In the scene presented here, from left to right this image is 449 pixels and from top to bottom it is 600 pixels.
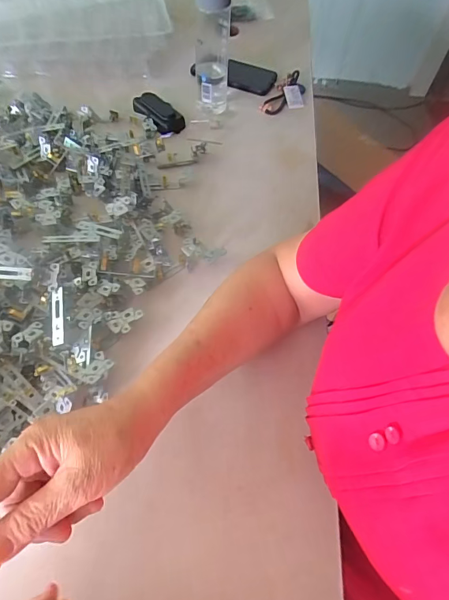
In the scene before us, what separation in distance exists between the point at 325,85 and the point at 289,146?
6.308 ft

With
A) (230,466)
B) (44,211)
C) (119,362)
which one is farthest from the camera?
(44,211)

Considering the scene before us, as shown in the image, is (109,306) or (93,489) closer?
(93,489)

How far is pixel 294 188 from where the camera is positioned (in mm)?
609

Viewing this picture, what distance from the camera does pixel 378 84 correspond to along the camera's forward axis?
212.5 cm

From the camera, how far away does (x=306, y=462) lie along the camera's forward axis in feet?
1.276

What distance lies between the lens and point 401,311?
266mm

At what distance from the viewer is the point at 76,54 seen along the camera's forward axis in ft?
2.287

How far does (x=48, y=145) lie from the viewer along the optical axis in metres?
0.556

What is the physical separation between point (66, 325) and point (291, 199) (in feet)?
1.279

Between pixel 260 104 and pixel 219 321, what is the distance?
1.755 ft

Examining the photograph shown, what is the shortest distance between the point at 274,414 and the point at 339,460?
12.2 cm

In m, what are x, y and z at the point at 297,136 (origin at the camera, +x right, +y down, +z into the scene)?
(0.132, -0.296, 0.668)

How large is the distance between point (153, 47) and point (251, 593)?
86.1 centimetres

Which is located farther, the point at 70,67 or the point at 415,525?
the point at 70,67

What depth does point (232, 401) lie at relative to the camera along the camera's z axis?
16.19 inches

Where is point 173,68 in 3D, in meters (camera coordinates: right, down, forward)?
(-0.107, -0.483, 0.771)

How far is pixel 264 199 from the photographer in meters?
0.602

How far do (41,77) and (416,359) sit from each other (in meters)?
0.849

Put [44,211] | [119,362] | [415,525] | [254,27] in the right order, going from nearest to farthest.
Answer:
[415,525], [119,362], [44,211], [254,27]

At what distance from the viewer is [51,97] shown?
784 mm

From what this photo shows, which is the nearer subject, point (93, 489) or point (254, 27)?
point (93, 489)

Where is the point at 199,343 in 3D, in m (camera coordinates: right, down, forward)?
(-0.023, 0.039, 0.333)
